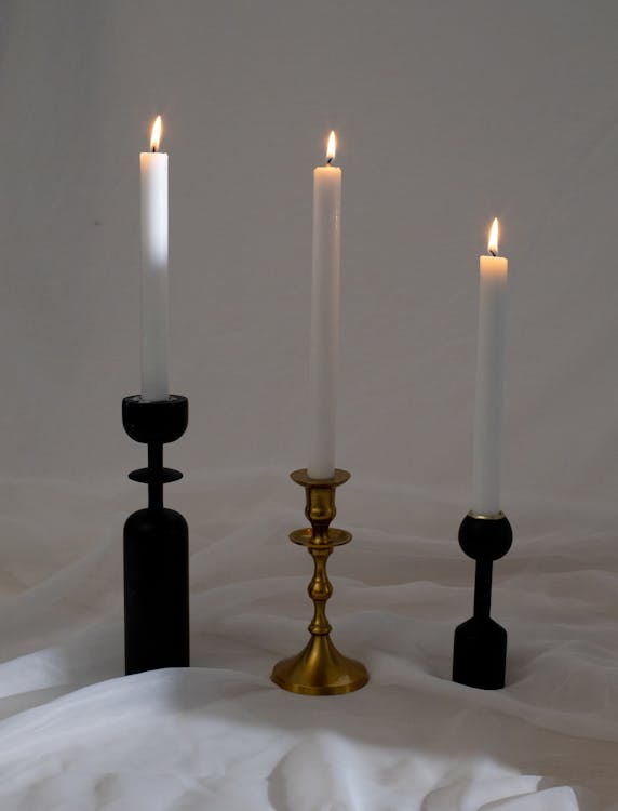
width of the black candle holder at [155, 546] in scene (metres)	0.05
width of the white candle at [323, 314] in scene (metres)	0.02
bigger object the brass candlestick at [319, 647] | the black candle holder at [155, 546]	black candle holder
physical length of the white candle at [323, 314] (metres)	0.27
